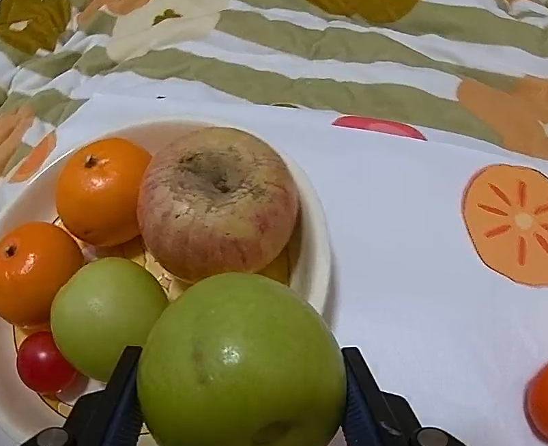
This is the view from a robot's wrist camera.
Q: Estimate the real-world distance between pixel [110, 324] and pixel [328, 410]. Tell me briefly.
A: From pixel [110, 324] to pixel [328, 410] it is 10.1 cm.
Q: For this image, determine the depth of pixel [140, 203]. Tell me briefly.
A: The distance between the lens and pixel [140, 203] is 17.1 cm.
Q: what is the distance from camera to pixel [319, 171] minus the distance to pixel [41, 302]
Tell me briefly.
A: Seen from the camera, pixel [319, 171] lies further off than pixel [41, 302] by about 7.4 cm.
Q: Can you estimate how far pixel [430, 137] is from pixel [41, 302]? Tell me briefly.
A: The 3D distance between pixel [41, 302] and pixel [430, 137] comes to 26.4 cm.
